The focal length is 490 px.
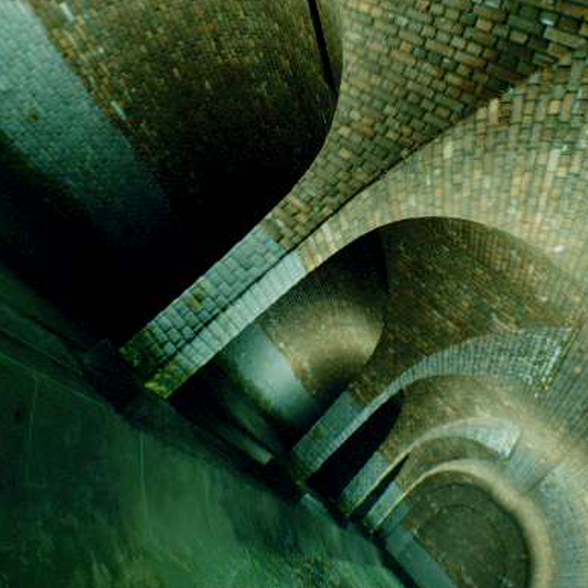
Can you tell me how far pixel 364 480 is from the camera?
12846 millimetres

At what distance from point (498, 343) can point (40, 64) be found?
802 centimetres

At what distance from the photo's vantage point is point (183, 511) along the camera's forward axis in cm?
441

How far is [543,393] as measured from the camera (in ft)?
29.4

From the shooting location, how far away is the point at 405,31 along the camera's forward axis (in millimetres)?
4047

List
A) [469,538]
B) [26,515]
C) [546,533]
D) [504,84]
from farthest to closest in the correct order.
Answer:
[469,538] > [546,533] > [504,84] > [26,515]

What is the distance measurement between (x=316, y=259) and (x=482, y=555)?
2002 cm

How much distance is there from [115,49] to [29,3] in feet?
4.04

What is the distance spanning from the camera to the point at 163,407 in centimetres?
427

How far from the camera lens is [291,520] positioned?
26.0ft

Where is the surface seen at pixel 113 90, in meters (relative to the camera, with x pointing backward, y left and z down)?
(-7.36, 2.81, -3.21)

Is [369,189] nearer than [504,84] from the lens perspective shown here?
No

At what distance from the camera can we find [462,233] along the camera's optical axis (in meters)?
6.97

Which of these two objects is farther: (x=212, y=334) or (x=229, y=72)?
(x=229, y=72)

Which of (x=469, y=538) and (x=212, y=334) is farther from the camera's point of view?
(x=469, y=538)

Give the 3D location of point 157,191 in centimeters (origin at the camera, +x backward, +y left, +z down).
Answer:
(-918, 257, -201)

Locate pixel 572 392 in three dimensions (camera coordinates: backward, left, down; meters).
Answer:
(-7.76, -4.37, 1.48)

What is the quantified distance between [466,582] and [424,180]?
66.5ft

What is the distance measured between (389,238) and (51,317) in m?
5.37

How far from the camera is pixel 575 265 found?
213 inches

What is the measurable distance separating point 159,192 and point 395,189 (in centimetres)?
600

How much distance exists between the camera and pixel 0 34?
601 cm

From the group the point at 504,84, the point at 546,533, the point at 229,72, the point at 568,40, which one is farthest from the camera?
the point at 546,533
